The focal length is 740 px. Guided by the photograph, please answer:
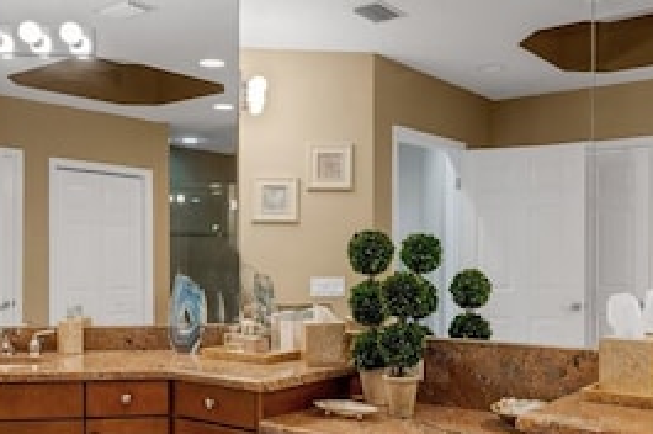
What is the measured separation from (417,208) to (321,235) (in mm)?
473

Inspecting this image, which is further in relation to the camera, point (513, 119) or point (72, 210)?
point (72, 210)

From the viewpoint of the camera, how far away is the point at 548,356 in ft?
7.76

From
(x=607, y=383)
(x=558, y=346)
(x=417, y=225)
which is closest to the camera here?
(x=607, y=383)

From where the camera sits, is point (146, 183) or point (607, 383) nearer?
point (607, 383)

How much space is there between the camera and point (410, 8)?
9.50 feet

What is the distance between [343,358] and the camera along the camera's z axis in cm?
272

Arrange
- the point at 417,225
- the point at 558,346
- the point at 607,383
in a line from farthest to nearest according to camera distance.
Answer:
the point at 417,225, the point at 558,346, the point at 607,383

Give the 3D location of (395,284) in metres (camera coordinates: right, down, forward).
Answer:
(0.23, 0.23, 2.46)

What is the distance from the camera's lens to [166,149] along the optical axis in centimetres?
327

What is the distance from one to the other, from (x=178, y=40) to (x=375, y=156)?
3.42ft

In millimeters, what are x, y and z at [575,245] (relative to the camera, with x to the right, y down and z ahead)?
(819, 99, 2416)

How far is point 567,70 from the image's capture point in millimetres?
2444

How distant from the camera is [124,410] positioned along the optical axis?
2.60 metres

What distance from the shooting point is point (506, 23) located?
8.65 feet

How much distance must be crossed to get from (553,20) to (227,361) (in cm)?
167

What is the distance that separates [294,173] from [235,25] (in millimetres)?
674

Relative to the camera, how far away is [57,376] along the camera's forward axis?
256 cm

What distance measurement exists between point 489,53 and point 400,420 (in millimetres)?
1312

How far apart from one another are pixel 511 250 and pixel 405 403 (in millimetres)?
659

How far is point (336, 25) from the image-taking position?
3.07 meters

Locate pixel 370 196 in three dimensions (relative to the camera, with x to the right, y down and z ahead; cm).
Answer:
(18, -7, 295)

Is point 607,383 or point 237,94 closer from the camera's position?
point 607,383
